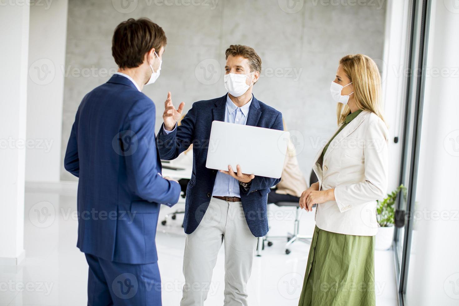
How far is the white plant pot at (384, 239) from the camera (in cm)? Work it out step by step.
Edge pixels: (384, 226), (384, 250)
Real span ≈ 27.0 cm
Apparent span = 250 − 226 = 24 px
Focal length ≈ 390 px
Depth = focal length × real span ÷ apparent span = 390 × 27.0 ÷ 24 = 438.8 cm
